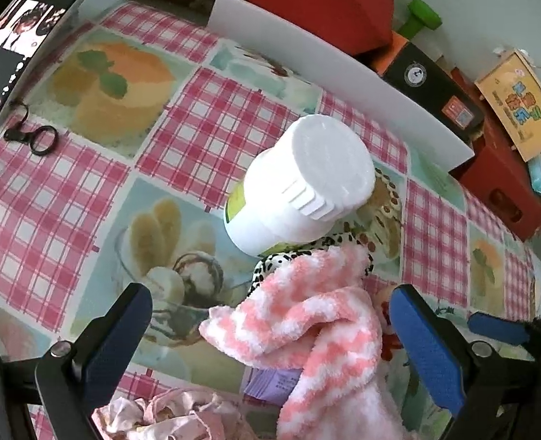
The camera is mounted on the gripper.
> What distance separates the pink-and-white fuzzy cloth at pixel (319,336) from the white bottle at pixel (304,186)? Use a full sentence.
The actual distance between the pink-and-white fuzzy cloth at pixel (319,336) and the white bottle at pixel (304,186) is close to 4 inches.
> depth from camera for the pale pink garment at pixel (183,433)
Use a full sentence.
From the lens, the pale pink garment at pixel (183,433) is about 4 inches away.
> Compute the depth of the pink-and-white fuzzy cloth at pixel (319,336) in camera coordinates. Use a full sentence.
The pink-and-white fuzzy cloth at pixel (319,336) appears at a camera distance of 6 inches.
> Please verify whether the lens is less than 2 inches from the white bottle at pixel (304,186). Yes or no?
no
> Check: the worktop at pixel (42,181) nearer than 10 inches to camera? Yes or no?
yes
